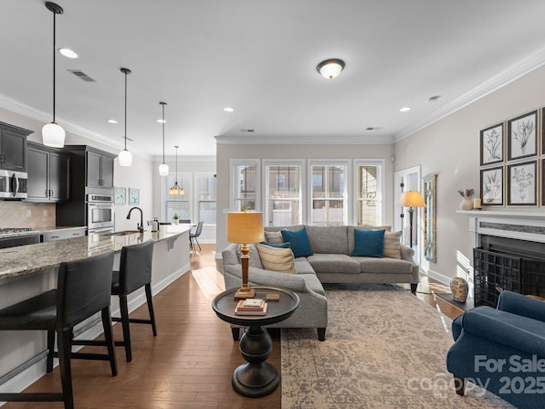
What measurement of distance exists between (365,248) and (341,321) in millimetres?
1603

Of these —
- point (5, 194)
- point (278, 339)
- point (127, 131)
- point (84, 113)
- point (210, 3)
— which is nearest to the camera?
point (210, 3)

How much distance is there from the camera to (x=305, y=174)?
20.2 feet

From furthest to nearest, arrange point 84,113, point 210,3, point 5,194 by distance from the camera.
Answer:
point 84,113, point 5,194, point 210,3

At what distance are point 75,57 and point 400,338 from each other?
4415 millimetres

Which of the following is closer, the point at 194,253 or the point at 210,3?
the point at 210,3

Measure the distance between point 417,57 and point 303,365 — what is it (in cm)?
322

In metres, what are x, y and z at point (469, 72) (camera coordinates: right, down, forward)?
(2.37, -1.58, 3.10)

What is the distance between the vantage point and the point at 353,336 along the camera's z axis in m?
2.54

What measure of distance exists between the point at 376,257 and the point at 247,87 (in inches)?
125

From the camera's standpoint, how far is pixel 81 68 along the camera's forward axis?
10.1 ft

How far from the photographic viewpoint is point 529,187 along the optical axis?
281 centimetres

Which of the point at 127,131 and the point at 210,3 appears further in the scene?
the point at 127,131

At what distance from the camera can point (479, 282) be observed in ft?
10.6

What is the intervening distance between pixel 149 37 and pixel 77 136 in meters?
4.19

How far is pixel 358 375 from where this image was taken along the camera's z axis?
6.46 feet

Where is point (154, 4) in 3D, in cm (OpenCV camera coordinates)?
(-91, -155, 204)

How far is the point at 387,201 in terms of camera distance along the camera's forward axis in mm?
6036

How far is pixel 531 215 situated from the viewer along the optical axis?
2603 mm

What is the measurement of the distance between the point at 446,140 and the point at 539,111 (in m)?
1.52

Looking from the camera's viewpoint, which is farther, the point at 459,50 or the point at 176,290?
the point at 176,290

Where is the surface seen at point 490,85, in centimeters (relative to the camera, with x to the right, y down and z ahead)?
(279, -152, 330)

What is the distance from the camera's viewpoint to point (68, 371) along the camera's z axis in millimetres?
1535
